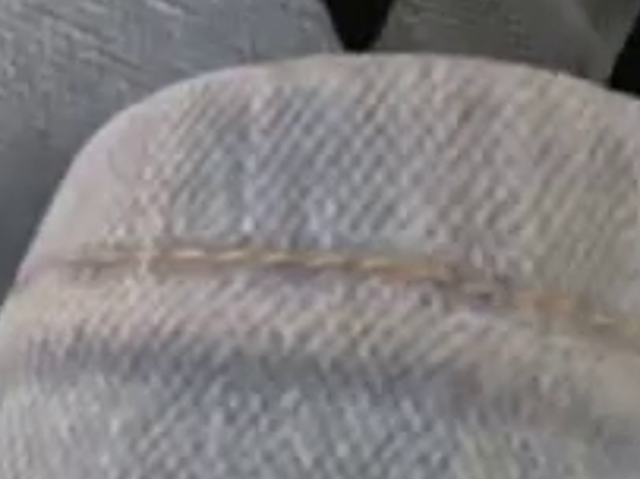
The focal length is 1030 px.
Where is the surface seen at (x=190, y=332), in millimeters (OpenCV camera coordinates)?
(-8, 5, 60)

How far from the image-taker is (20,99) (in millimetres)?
79

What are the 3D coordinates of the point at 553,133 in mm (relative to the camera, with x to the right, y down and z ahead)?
(13, -6, 64)

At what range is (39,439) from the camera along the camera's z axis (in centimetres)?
6.0

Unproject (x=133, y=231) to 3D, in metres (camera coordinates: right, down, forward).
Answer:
(-0.012, 0.000, 0.064)

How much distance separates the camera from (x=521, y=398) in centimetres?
6.0

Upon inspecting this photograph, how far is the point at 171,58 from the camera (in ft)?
0.265

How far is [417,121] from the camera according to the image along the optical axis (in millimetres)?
63

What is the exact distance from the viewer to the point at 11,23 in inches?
3.13

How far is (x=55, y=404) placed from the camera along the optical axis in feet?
0.199

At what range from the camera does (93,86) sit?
80mm

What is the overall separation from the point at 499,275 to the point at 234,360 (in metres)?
0.016

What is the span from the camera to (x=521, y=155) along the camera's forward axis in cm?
6.3
